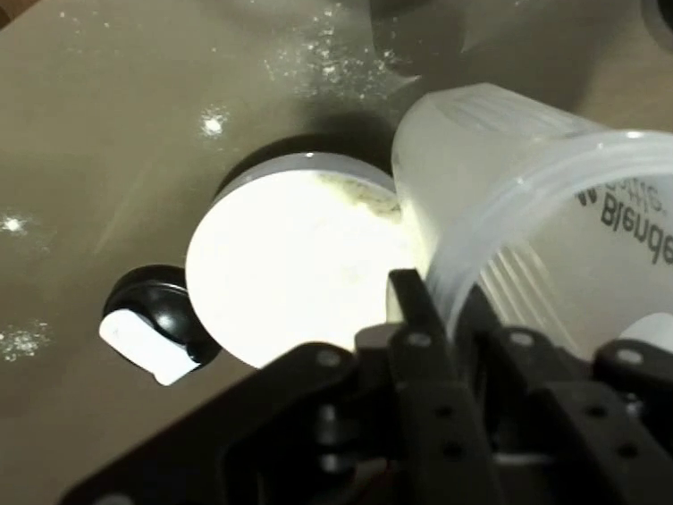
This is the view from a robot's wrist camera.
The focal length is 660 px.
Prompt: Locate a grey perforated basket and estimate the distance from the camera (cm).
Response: not in view

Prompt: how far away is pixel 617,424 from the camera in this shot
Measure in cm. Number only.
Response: 9.7

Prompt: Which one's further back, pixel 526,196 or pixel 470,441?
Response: pixel 526,196

